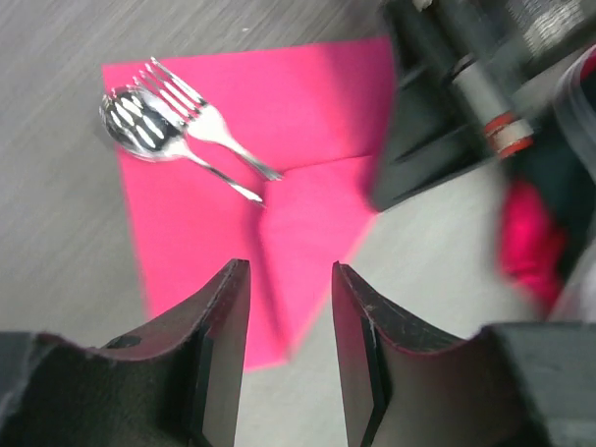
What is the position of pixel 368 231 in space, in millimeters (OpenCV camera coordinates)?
(49, 5, 269)

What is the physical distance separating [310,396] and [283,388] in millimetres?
20

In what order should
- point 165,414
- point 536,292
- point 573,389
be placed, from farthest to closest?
1. point 536,292
2. point 165,414
3. point 573,389

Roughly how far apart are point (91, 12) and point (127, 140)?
8.5cm

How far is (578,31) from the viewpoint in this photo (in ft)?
0.574

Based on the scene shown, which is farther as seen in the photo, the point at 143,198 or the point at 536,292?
the point at 536,292

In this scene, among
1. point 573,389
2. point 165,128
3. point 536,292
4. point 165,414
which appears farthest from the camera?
point 536,292

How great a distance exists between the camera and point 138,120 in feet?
0.715

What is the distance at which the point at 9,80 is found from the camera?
0.724ft

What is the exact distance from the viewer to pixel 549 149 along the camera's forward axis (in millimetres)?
265

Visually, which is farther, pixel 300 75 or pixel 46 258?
pixel 300 75

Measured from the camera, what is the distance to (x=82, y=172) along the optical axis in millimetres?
230

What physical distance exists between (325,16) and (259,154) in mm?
106

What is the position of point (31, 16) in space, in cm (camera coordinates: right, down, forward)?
(-15.5, -12.1, 22.2)

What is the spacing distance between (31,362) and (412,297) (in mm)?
270

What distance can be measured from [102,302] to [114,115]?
11.1 centimetres

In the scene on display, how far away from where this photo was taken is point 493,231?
29.0 cm

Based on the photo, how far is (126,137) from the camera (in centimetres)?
21.8

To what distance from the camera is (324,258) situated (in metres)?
0.262

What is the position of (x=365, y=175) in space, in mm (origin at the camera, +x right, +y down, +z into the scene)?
(47, -33, 266)

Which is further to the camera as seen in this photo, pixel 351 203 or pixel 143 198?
pixel 351 203

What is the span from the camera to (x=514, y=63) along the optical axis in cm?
18.4
